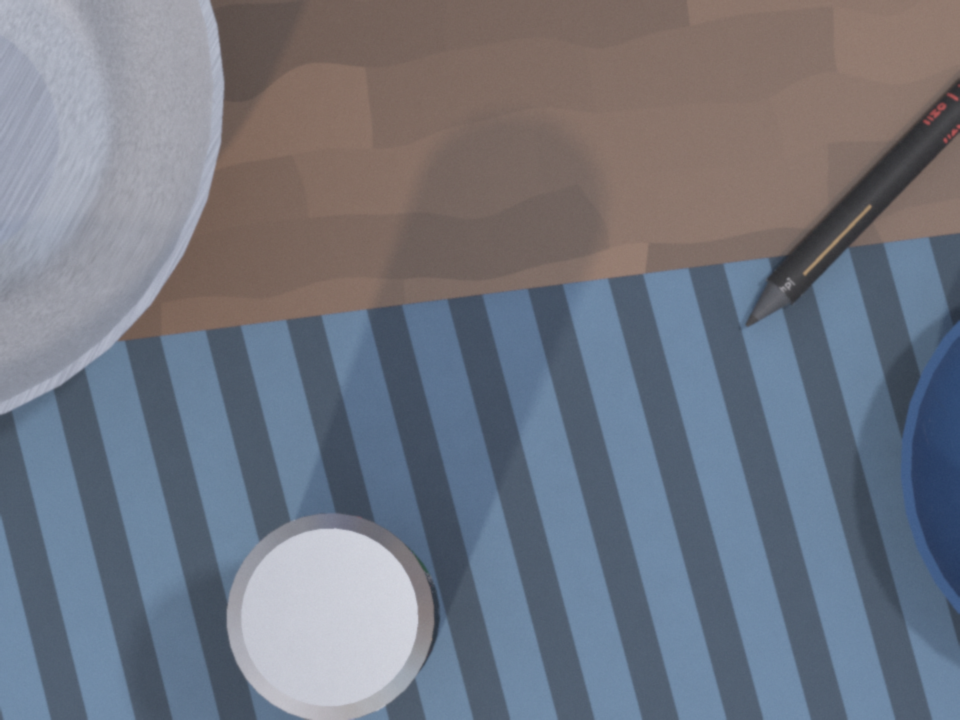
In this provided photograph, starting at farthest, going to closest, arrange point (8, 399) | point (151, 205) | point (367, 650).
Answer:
point (151, 205), point (8, 399), point (367, 650)

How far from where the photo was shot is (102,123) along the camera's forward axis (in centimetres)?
80.6

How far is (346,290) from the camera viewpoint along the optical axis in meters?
0.81

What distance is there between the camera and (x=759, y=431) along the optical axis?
0.81 metres

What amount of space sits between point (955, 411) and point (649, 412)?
3.64 inches

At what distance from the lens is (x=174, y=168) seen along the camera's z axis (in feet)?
2.56

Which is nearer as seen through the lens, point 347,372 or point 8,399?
point 8,399

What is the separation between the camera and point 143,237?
30.76 inches

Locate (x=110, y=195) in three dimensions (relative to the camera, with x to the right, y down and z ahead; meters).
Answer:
(-0.112, -0.050, 0.800)

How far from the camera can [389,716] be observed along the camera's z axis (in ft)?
2.62

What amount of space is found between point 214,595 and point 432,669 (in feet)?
0.23

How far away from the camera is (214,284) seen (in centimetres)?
81.0

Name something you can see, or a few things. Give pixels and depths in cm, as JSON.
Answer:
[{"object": "can", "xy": [332, 617], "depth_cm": 66.8}]

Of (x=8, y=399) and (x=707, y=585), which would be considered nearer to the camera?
(x=8, y=399)

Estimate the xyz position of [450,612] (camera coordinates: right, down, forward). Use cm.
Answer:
(-0.9, 7.7, 80.1)

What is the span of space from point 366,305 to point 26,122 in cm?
11.9

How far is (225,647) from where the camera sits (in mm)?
800

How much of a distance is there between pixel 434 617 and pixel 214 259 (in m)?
0.18
